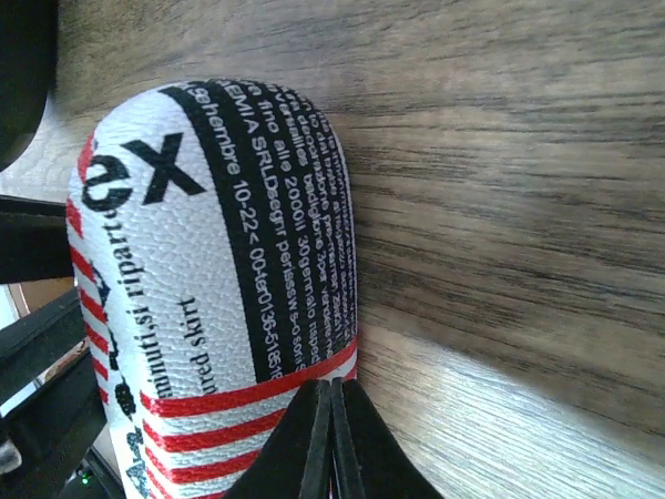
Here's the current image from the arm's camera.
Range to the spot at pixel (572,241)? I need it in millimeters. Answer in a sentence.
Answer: The spot at pixel (572,241) sits 76mm from the camera.
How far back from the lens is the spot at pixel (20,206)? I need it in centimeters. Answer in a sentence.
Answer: The distance from the camera to the spot at pixel (20,206) is 10.0cm.
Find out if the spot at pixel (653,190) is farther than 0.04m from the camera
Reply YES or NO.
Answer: YES
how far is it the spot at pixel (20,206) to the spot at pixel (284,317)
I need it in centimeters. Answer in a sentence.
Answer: In the real scene, the spot at pixel (20,206) and the spot at pixel (284,317) are separated by 7.1cm, point to point.
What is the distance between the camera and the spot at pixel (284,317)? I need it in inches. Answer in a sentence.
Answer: The estimated depth of the spot at pixel (284,317) from the camera is 3.3in.
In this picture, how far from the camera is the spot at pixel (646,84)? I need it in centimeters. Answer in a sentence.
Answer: The distance from the camera to the spot at pixel (646,84) is 6.3cm.
